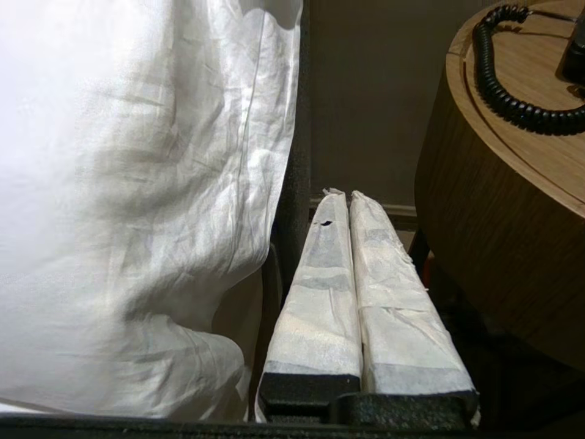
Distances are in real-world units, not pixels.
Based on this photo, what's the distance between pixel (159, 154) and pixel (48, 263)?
approx 8.3 cm

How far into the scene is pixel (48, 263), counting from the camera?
Roughly 18.5 cm.

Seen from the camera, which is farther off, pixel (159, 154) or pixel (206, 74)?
The more distant is pixel (206, 74).

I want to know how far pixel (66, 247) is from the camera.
It's roughly 18.9 cm from the lens.

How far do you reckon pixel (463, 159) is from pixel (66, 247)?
That's roughly 28.2 cm.

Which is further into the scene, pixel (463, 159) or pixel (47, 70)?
Pixel (463, 159) lies farther out.

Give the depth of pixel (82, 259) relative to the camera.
Pixel (82, 259) sits about 19.1 cm away.

